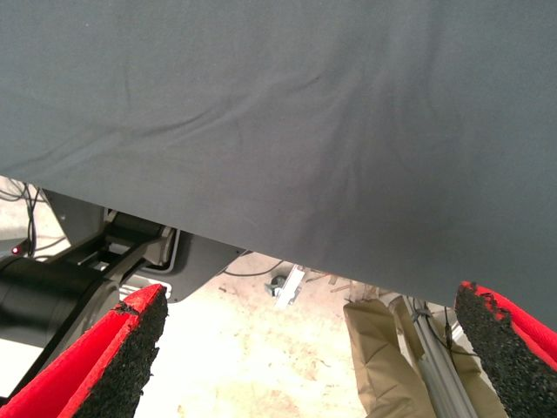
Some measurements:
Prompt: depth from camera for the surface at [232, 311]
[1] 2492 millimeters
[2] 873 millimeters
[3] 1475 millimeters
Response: [3] 1475 millimeters

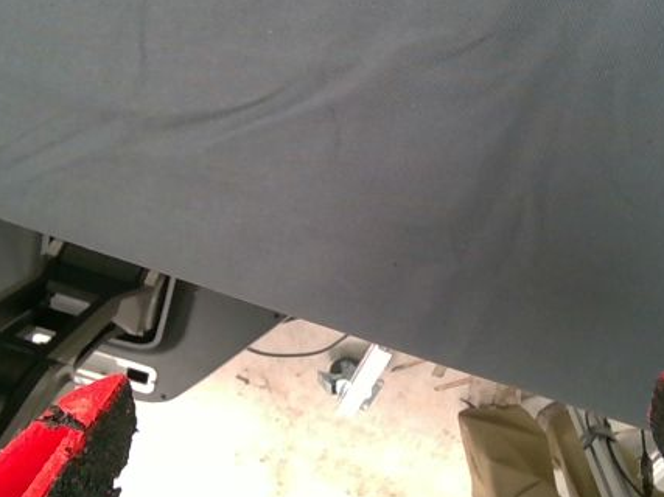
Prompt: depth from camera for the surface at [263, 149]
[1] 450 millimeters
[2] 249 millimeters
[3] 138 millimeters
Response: [2] 249 millimeters

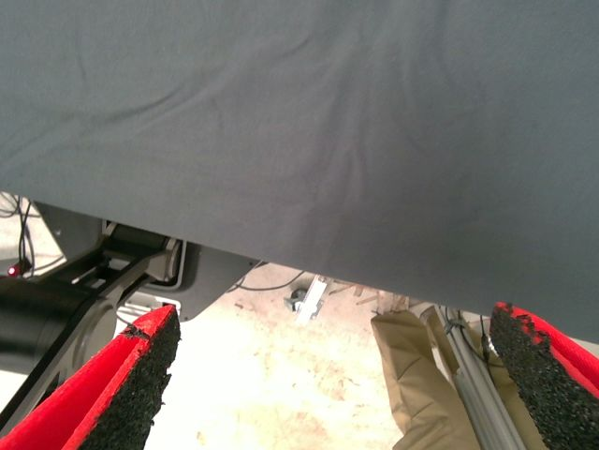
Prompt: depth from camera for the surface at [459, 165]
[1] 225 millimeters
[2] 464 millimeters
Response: [1] 225 millimeters

